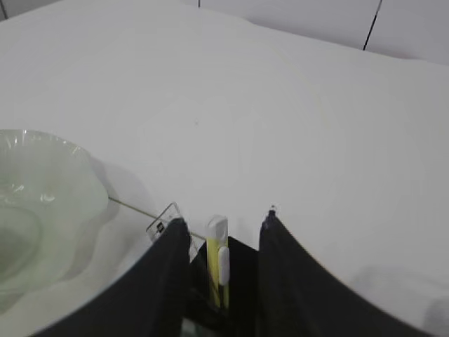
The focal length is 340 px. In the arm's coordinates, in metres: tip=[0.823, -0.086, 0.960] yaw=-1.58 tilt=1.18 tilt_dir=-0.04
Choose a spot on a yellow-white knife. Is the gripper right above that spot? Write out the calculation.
Yellow-white knife: pixel (217, 262)
Going straight down, the gripper lands at: (205, 325)
Gap right in the picture ≈ 0.007 m
Gap up in the picture ≈ 0.037 m
Picture right, in the arm's axes = (cos(yaw), sin(yaw)) = (cos(-1.58), sin(-1.58)) = (-0.009, -1.000)
Picture up, in the arm's axes = (-sin(yaw), cos(yaw)) = (1.000, -0.009)
Move = gap right × picture right + gap up × picture up = 0.007 × (-0.009, -1.000) + 0.037 × (1.000, -0.009) = (0.037, -0.007) m
New position = tip + move = (0.823, -0.086) + (0.037, -0.007) = (0.860, -0.093) m
Length of the move = √(0.037² + (-0.007)²) = 0.038 m
Lined up (within 0.02 m)? 0.038 ≥ 0.02, so no
